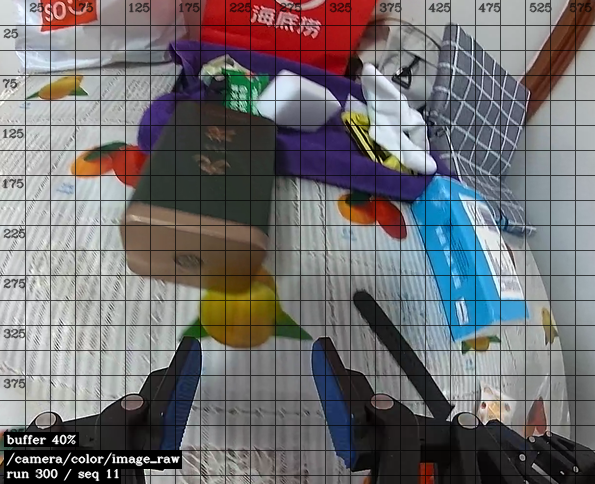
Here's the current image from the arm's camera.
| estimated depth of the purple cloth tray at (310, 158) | 26.4 centimeters |
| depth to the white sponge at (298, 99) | 26.9 centimeters |
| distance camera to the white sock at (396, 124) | 30.2 centimeters |
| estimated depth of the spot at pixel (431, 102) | 40.8 centimeters |
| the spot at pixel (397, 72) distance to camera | 41.7 centimeters |
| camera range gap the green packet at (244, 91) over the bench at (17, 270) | 15.6 centimeters |
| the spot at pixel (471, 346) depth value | 25.3 centimeters |
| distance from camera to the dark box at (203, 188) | 15.5 centimeters |
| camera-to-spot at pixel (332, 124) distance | 36.1 centimeters |
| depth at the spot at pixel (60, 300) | 14.4 centimeters |
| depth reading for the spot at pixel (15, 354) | 11.2 centimeters |
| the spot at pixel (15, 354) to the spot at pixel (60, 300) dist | 4.9 centimeters |
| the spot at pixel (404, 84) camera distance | 42.4 centimeters |
